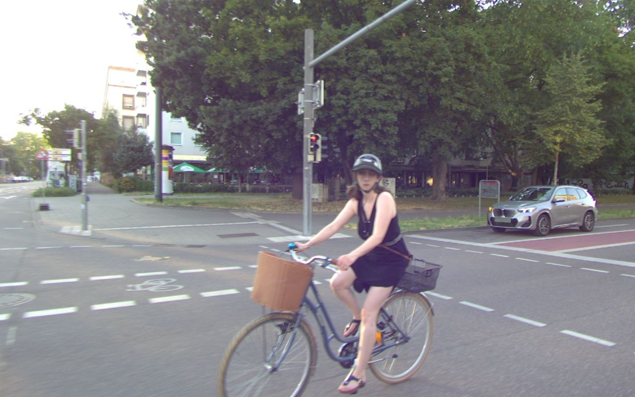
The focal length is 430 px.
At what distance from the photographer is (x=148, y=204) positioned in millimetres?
23587

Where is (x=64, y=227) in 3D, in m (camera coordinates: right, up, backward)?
(-8.55, -0.93, -14.58)

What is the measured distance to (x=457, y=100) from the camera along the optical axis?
18408 millimetres

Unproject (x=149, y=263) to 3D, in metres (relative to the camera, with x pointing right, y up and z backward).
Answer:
(-3.28, -1.22, -8.44)

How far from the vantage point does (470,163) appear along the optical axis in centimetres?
7403

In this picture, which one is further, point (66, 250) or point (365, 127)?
point (365, 127)

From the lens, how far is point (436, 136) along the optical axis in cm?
1945

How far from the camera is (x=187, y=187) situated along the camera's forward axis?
41886mm

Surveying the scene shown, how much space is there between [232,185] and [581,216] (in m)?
34.8

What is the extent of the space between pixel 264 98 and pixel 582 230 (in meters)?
13.0

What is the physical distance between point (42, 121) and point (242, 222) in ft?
111

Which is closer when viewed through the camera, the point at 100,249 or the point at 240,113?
the point at 100,249

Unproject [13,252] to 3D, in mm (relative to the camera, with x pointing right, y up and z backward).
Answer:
(-6699, -1131, -9511)

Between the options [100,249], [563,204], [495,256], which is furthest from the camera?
[563,204]

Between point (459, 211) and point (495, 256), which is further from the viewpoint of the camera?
point (459, 211)

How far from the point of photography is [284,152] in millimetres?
21674

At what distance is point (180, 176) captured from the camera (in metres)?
51.0

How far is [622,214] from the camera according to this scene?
2077cm

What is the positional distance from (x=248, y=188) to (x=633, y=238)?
3716cm

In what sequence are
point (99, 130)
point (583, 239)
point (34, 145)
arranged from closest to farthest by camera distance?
1. point (583, 239)
2. point (34, 145)
3. point (99, 130)

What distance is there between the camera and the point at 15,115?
4152cm

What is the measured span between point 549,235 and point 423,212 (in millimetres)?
8338

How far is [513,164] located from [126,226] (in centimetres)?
5702
